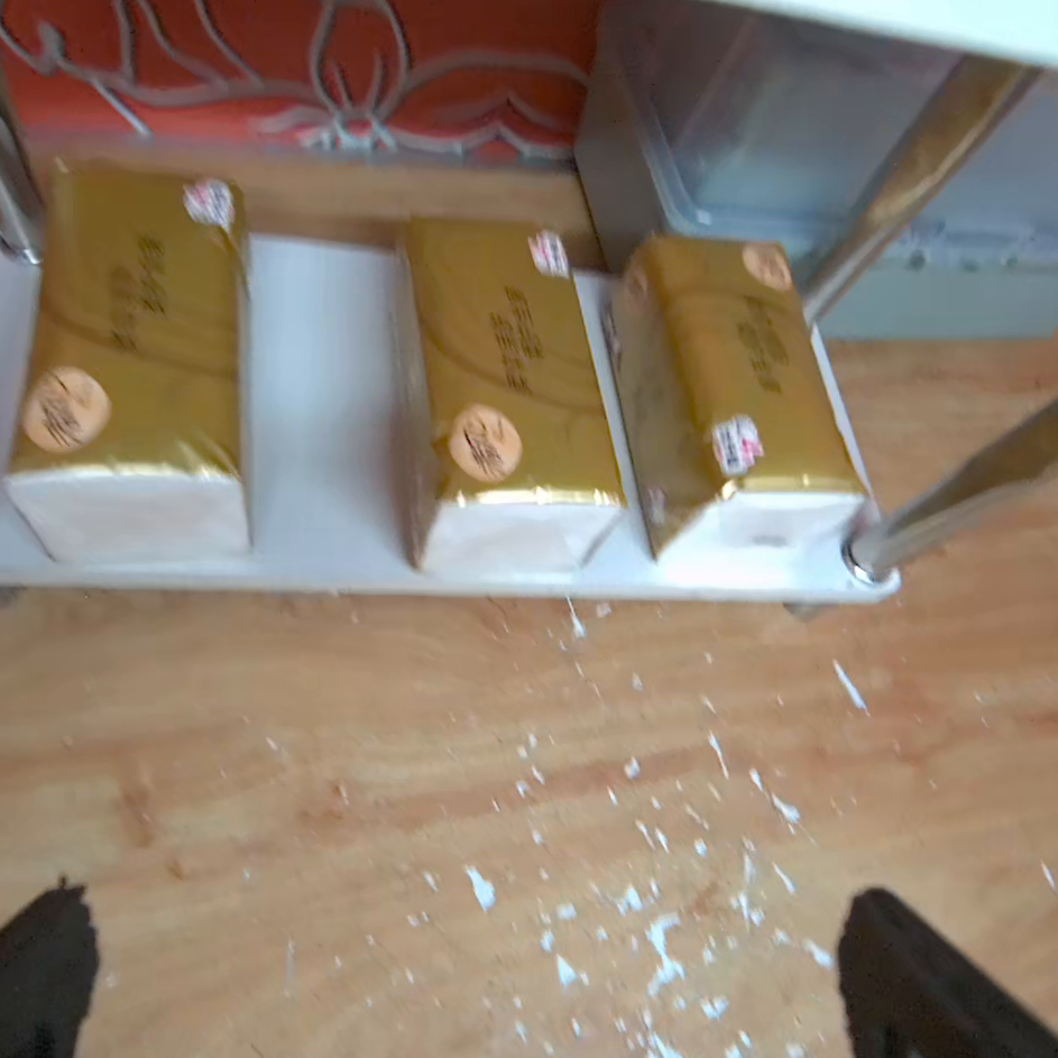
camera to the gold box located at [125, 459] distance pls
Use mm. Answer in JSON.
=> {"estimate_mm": 278}
